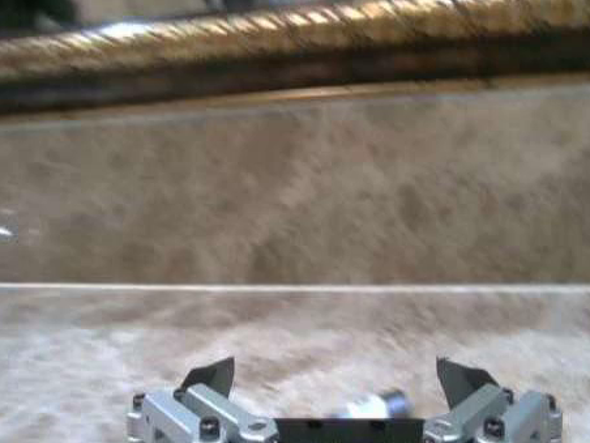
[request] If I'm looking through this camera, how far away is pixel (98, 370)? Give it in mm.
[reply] 331mm
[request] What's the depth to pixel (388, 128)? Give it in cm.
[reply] 32.9cm
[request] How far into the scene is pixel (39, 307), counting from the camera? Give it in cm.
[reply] 40.8cm
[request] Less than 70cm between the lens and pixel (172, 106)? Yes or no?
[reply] Yes
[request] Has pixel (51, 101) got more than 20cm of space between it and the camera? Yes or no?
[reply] Yes
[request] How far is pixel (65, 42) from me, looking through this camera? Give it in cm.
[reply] 34.5cm
